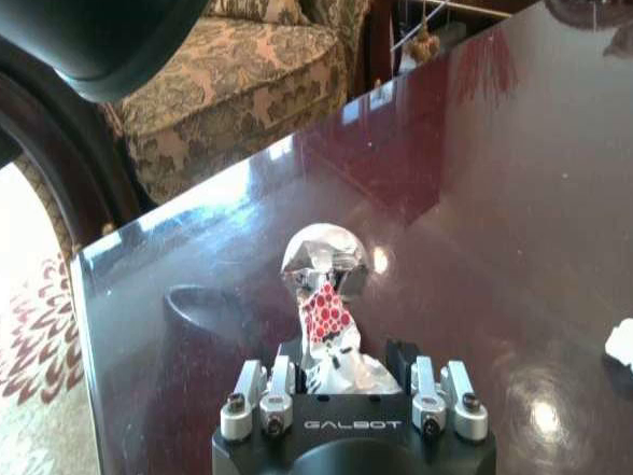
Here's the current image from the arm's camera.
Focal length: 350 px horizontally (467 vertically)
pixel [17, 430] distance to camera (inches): 33.2
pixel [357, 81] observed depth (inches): 37.2
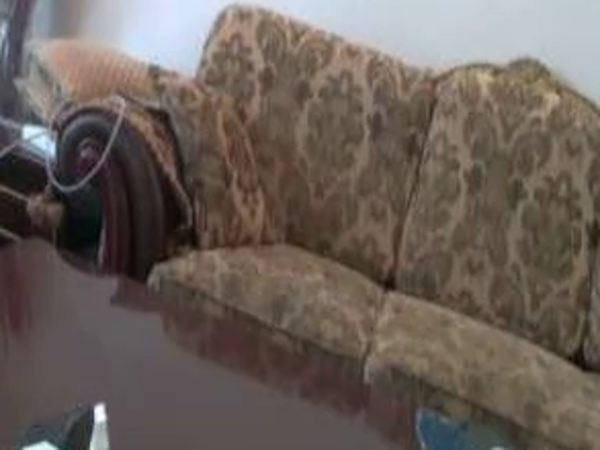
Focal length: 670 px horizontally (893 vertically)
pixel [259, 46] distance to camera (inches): 82.8
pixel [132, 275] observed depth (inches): 63.1
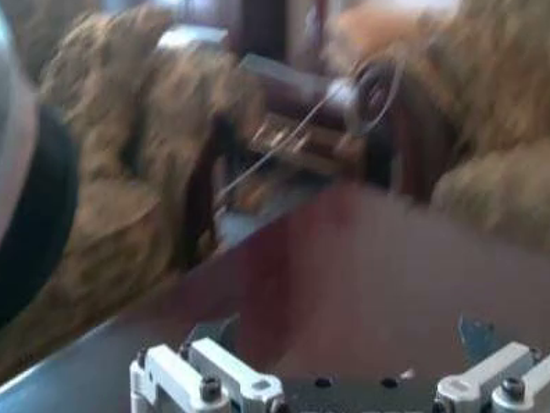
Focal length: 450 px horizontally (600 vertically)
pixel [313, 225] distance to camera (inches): 33.5
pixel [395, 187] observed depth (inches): 55.6
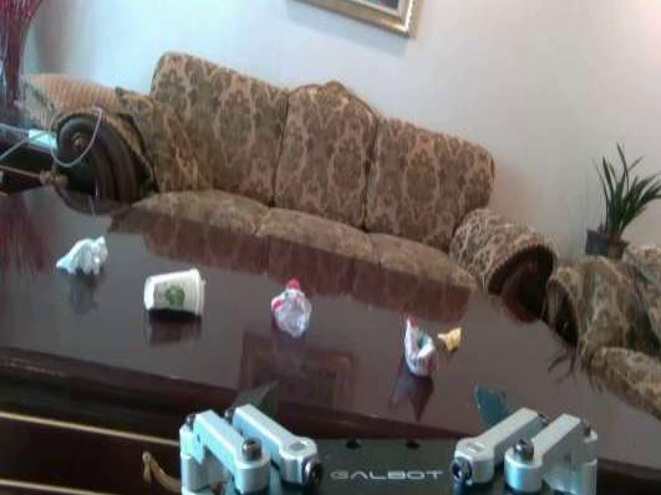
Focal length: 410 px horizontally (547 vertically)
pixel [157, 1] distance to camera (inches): 97.9
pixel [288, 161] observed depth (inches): 92.0
